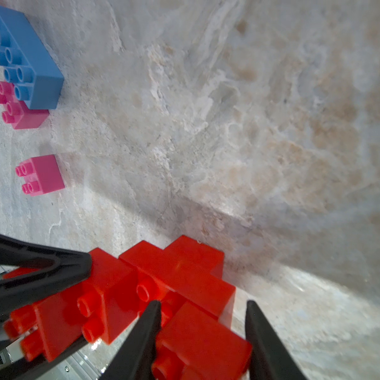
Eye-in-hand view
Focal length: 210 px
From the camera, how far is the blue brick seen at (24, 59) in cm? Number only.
14.8
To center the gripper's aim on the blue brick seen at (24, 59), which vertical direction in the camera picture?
up
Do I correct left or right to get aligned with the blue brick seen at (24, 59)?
left
